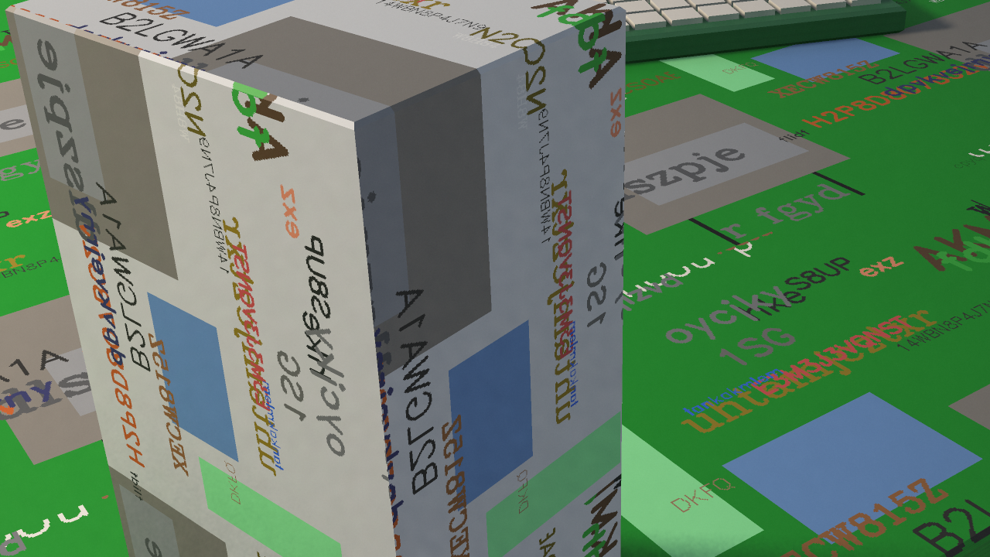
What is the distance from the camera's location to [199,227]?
0.749 feet

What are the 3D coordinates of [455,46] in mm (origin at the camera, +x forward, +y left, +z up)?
(215, 6, 37)

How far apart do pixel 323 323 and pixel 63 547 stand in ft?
0.59

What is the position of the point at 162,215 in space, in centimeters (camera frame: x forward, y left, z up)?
(23.5, 5.9, 1.1)

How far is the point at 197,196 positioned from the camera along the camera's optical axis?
0.23 metres

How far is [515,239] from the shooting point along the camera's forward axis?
0.23 meters

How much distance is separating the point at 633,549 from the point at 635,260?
15.6 cm

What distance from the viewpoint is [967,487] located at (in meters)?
0.36

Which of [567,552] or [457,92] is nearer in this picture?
[457,92]

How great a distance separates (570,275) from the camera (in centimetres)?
24.3

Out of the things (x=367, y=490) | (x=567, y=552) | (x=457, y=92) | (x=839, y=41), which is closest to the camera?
(x=457, y=92)

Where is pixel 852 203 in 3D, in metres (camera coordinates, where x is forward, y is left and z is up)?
(0.517, -0.138, 0.029)

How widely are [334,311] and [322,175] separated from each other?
0.078 feet

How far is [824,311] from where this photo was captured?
1.470 feet

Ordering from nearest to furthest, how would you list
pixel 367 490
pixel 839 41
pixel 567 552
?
1. pixel 367 490
2. pixel 567 552
3. pixel 839 41

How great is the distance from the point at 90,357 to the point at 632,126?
1.156ft

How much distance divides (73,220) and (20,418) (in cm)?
17.4

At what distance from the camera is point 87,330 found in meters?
0.28

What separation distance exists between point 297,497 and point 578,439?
0.06 meters

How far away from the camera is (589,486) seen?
272 mm

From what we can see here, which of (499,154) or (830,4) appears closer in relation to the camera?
(499,154)

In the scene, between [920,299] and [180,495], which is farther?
[920,299]

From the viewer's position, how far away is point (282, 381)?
0.23 m
